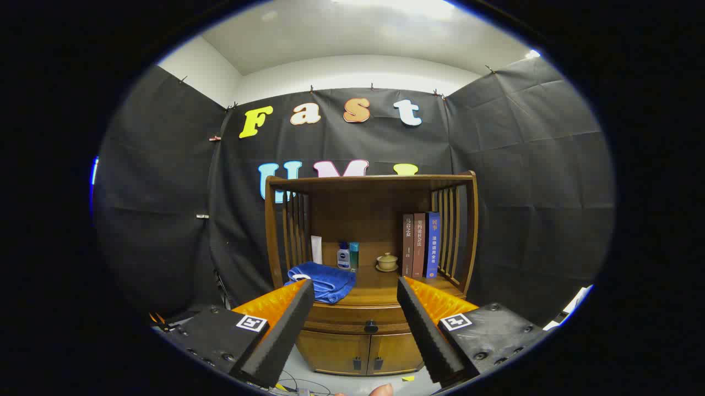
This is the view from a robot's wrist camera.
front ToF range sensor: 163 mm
Input: Quick check: how far is the spot at [336, 333] from the spot at [223, 200] (centimetres)?
Output: 126.1
Input: Quick check: how far is the wooden drawer at pixel [364, 318] from the spot at pixel [385, 289] (centimetres)?
Output: 14.6
Input: Could you figure out which of the spot at [355, 286] and the spot at [336, 333] is farther away?
Output: spot at [355, 286]
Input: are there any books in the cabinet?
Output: Yes, a few thick books stand upright on the right side of the shelf.
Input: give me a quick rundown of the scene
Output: An open gripper faces a wooden cabinet with a blue cloth, some small bottles or tubes, a small lidded pot and a row of upright books on its shelf. Below the shelf are a drawer and two cabinet doors. Black sheets hang behind it with big colorful letters on them, the top row spelling "Fast".
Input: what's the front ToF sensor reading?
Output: The front ToF sensor reads 163 mm.
Input: What's the difference between how far the spot at [331, 142] is and how far the spot at [336, 183] is from the camera (centimetres)?
Output: 71.2
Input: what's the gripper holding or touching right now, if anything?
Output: Nothing, the jaws are open and empty.
